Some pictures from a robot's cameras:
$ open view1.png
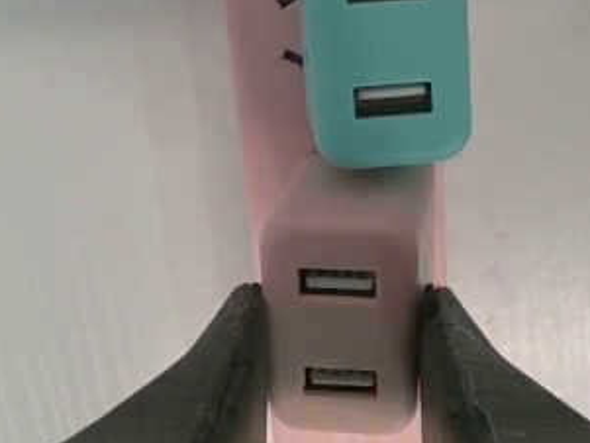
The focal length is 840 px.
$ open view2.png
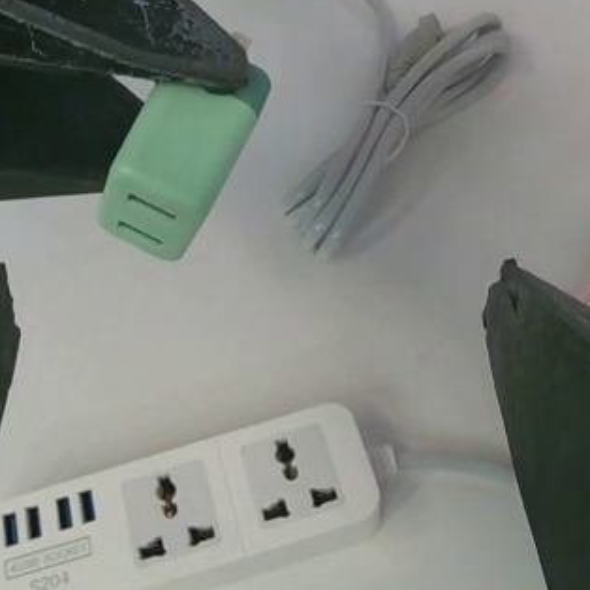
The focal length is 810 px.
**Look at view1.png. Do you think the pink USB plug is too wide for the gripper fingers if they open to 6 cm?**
No

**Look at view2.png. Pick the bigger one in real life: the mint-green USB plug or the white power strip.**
The white power strip

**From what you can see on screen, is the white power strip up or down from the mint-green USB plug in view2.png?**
Down

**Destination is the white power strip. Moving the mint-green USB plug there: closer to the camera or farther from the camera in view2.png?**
Farther

